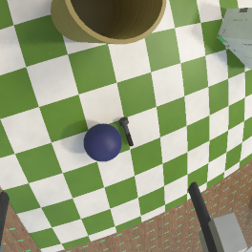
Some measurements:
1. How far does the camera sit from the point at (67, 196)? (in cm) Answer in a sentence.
The picture puts the point at (67, 196) at a depth of 28.0 centimeters.
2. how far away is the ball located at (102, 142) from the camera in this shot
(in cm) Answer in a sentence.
The depth at the ball located at (102, 142) is 22.3 centimeters.
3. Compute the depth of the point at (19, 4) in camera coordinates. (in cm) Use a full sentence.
The distance between the camera and the point at (19, 4) comes out to 17.5 centimeters.
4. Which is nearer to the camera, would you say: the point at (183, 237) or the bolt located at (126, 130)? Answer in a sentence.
Of the bolt located at (126, 130) and the point at (183, 237), the one nearer the lens is the bolt located at (126, 130).
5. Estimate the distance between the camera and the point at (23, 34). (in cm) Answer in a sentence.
The estimated depth of the point at (23, 34) from the camera is 18.8 centimeters.
